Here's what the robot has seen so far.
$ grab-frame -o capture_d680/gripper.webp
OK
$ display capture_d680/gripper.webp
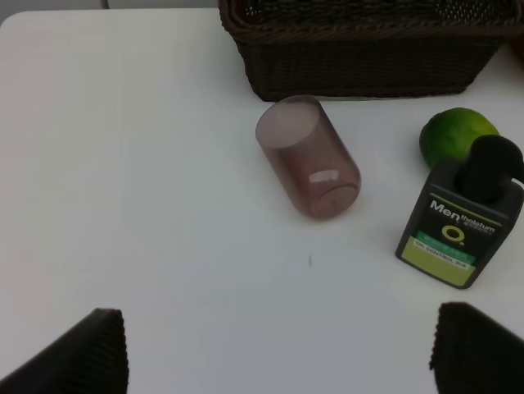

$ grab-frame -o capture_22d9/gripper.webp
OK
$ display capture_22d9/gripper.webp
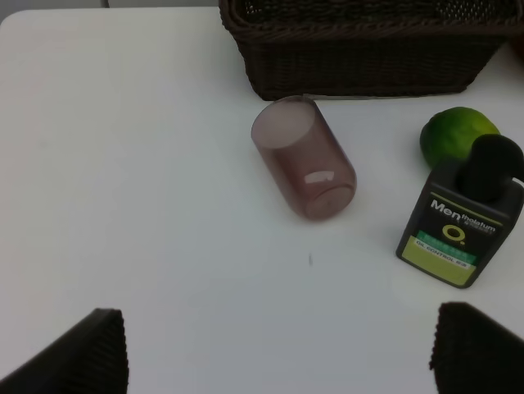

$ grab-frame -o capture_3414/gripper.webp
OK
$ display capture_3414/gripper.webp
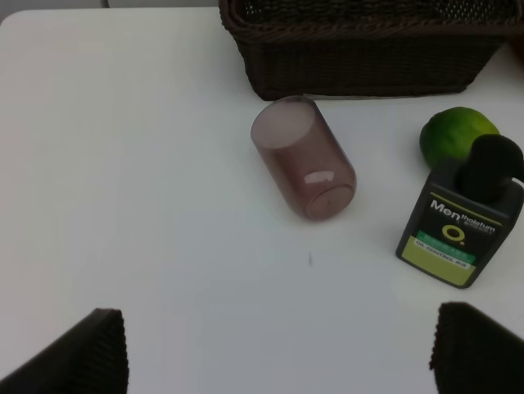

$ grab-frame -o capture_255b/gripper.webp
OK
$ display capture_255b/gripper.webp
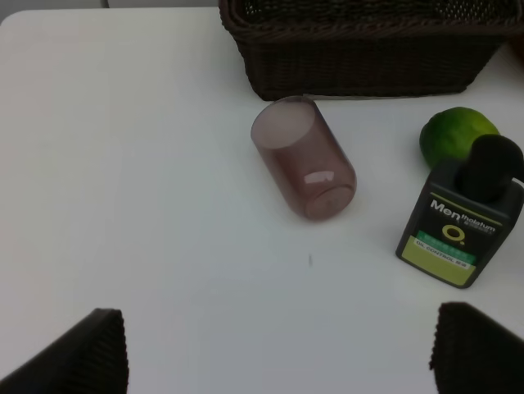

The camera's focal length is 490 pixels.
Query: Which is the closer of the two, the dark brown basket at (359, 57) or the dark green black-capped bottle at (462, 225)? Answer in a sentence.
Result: Of the dark brown basket at (359, 57) and the dark green black-capped bottle at (462, 225), the one in front from the camera's view is the dark green black-capped bottle.
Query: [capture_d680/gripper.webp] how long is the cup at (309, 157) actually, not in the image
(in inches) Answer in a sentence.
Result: Based on the photo, the length of the cup at (309, 157) is estimated at 4.4 inches.
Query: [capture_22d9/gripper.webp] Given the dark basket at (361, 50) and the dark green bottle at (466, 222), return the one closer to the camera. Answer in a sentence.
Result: In the comparison between the dark basket at (361, 50) and the dark green bottle at (466, 222), the closer to the camera is the dark green bottle.
